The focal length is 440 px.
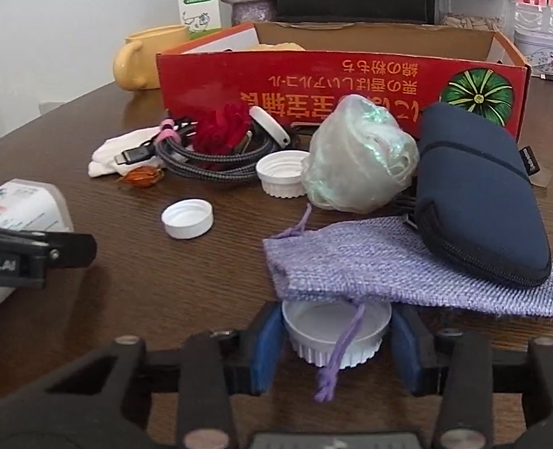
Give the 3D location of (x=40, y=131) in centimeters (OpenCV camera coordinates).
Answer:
(-29.9, -11.2, 48.2)

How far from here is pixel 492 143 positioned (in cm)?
22.9

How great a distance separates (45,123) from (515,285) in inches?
21.89

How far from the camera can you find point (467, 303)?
164 millimetres

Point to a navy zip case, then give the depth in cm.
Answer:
[483,191], 18.8 cm

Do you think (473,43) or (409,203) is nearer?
(409,203)

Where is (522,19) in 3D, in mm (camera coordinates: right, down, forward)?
(381, -329, 557)

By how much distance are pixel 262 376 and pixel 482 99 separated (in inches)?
11.25

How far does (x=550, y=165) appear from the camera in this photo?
0.292 m

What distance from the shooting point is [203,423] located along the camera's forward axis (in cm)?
6.3

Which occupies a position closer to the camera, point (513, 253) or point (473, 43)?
point (513, 253)

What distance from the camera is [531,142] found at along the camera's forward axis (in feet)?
1.083

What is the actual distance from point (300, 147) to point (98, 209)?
16.5cm

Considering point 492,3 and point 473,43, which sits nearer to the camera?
point 473,43

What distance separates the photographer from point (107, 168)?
0.336 meters

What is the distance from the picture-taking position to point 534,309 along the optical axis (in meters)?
0.164

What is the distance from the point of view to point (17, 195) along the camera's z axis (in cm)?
23.0

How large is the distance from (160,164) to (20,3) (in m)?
1.284
